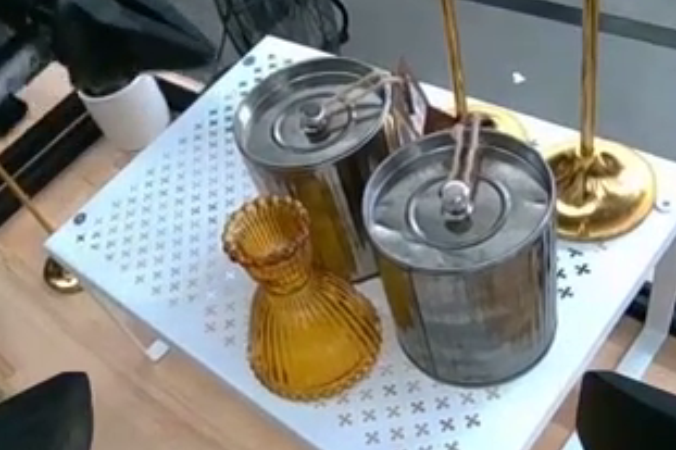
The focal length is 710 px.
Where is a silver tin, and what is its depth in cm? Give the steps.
Position in the image: (466, 272)
Opposite edges: (379, 258), (553, 258)
Apparent size = 553 - 379 = 174 px
Actual size ≈ 6.7 cm
Distance from the camera = focal length · actual size / apparent size = 710 · 6.7 / 174 = 27.3 cm
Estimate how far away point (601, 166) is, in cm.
35.4
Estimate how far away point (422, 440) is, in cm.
31.5
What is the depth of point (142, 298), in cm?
41.5
